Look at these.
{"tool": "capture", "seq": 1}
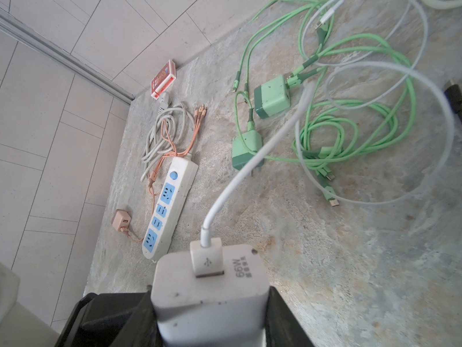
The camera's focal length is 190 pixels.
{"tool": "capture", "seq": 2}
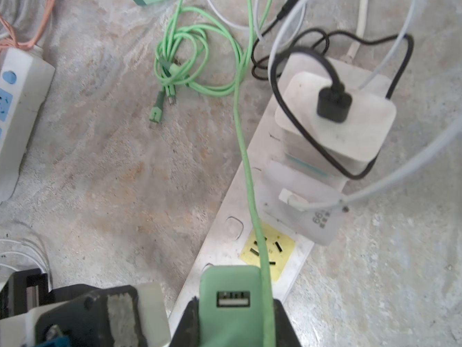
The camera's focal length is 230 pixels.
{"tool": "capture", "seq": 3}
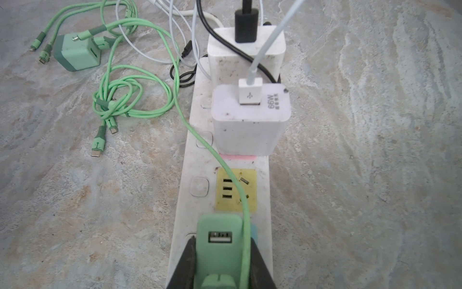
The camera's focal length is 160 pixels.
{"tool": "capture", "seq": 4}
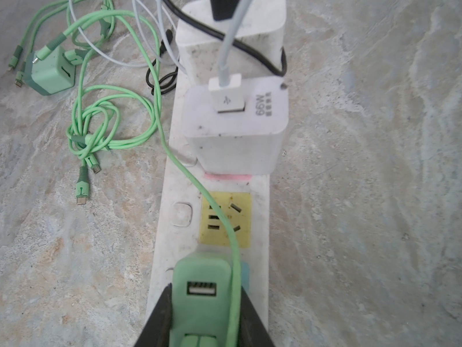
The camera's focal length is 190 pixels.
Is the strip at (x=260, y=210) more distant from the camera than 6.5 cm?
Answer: Yes
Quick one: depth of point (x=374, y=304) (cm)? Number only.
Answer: 13.7
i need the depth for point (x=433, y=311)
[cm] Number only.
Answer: 13.5
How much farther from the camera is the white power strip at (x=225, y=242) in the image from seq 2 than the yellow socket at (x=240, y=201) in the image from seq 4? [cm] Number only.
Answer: 5.8
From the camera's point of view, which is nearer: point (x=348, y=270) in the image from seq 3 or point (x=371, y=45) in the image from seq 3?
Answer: point (x=348, y=270) in the image from seq 3
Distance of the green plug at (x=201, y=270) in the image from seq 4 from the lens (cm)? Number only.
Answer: 8.1
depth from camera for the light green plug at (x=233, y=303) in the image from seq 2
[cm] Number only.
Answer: 8.3
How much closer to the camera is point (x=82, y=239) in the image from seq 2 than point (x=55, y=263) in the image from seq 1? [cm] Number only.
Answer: 24.1
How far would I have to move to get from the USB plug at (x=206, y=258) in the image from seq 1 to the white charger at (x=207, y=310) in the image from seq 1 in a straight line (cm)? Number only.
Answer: 1.8
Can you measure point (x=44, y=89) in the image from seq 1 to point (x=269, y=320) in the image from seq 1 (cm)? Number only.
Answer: 78.7
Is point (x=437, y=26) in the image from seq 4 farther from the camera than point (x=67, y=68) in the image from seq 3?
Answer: No
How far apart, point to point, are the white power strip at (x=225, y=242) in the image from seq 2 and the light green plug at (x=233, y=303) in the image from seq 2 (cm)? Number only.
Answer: 10.9
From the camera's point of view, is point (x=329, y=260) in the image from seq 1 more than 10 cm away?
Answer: Yes
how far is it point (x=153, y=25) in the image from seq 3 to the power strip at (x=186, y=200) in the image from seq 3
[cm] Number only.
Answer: 21.4
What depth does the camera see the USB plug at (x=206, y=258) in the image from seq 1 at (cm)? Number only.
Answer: 8.0
